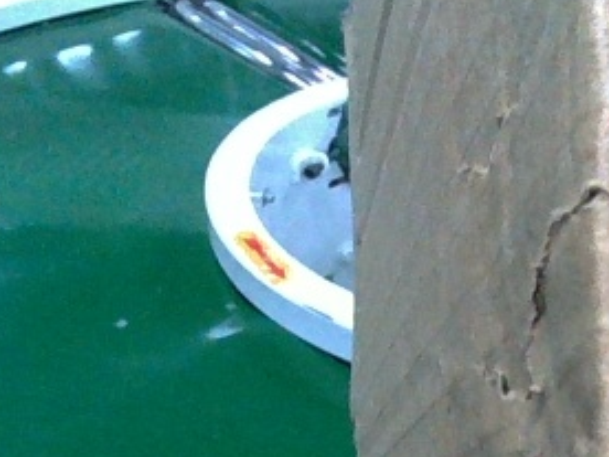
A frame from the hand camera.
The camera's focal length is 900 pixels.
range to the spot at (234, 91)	112.5 centimeters
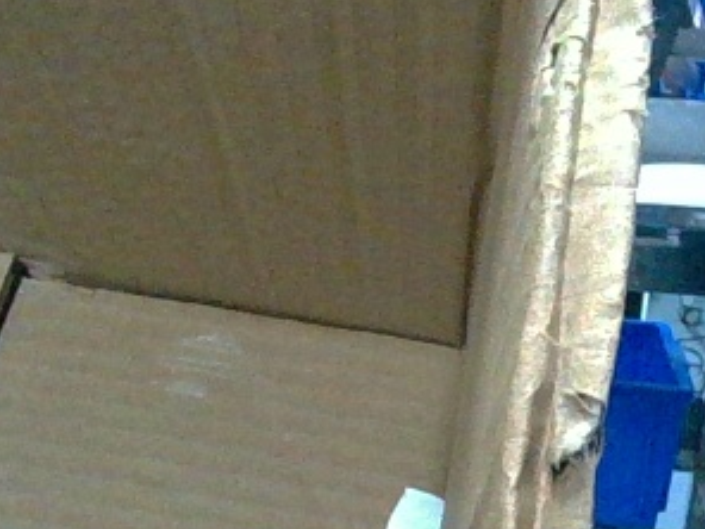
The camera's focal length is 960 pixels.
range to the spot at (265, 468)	28.9 centimeters
